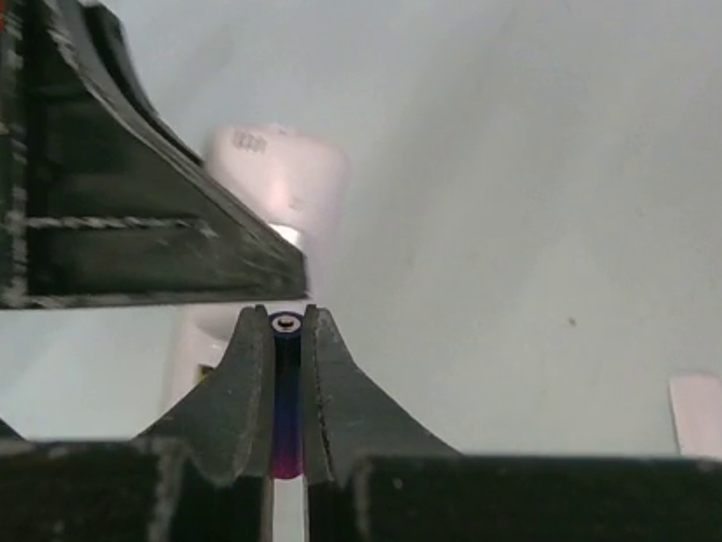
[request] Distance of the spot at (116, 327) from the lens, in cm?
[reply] 44.6 cm
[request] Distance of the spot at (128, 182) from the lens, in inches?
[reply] 7.6 in
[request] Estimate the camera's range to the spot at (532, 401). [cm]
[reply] 40.2 cm
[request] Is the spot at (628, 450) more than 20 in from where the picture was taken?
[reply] No
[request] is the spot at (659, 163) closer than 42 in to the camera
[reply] Yes
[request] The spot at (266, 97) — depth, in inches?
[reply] 20.5 in
